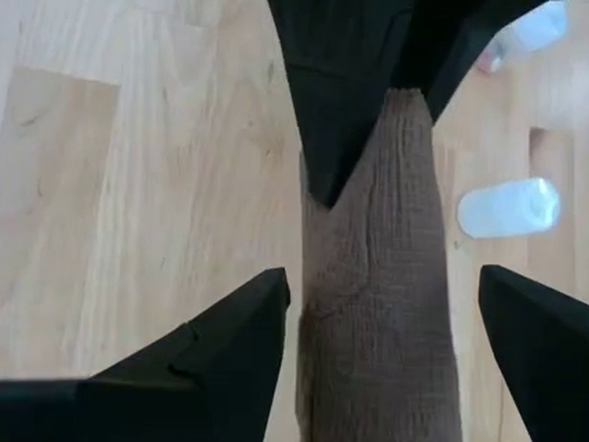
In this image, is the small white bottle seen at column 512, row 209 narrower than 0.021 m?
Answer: No.
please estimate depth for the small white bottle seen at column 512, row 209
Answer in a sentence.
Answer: The small white bottle seen at column 512, row 209 is at a depth of 0.264 m.
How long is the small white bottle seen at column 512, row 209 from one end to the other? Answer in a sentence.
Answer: The actual length of the small white bottle seen at column 512, row 209 is close to 0.066 m.
